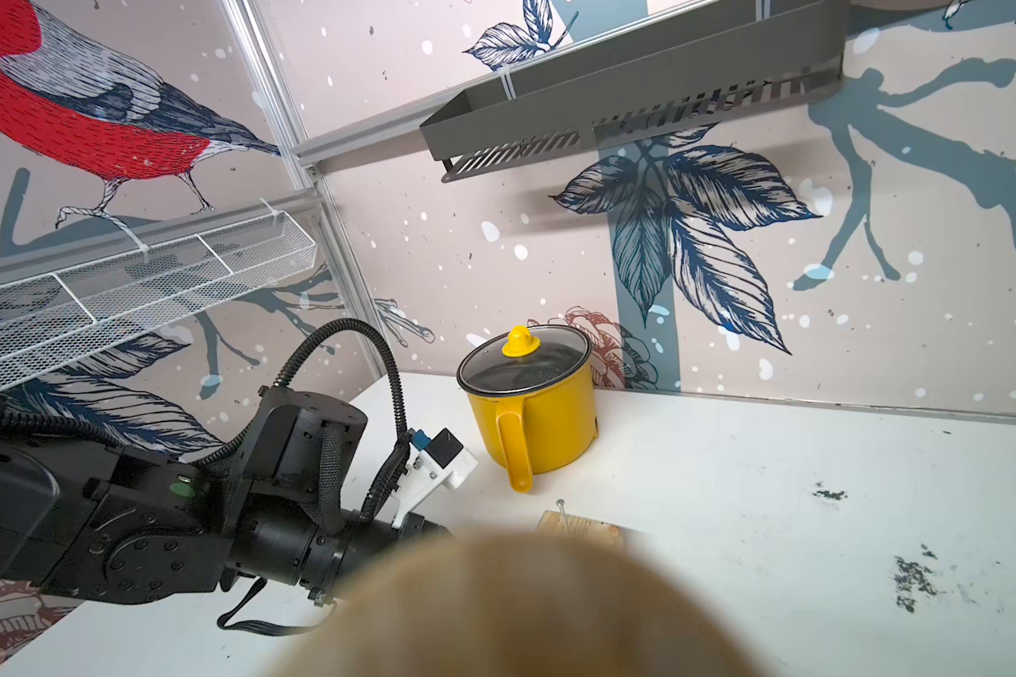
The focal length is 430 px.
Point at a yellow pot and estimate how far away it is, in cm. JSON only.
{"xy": [527, 375], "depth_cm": 49.0}
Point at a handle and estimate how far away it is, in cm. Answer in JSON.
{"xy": [510, 409], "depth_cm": 45.6}
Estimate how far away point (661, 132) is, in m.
0.387
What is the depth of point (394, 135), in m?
0.640
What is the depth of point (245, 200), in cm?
72.5
